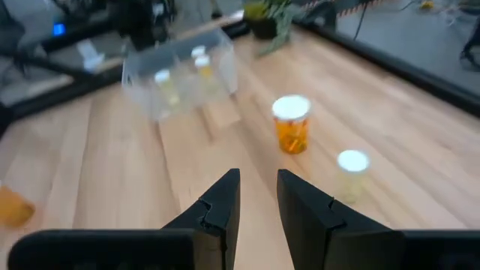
The Euclidean distance from the gripper fingertips to the orange bottle at (17, 209) is 398 mm.
Relative to the end effector, the white cap at (290, 107) falls on the right.
The axial distance from the jaws to the white cap at (290, 107) is 193 mm.
